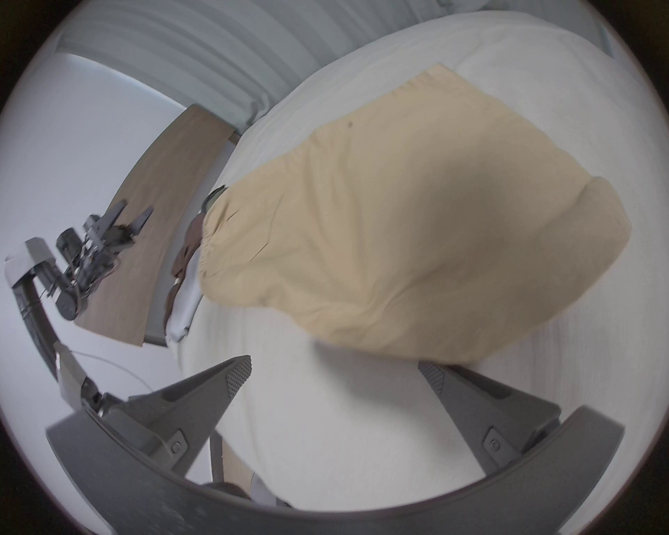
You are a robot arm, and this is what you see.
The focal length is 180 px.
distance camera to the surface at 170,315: 16.2 inches
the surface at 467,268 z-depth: 3.5 inches
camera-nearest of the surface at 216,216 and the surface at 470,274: the surface at 470,274
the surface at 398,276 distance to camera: 4.6 inches
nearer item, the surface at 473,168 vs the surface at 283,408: the surface at 473,168
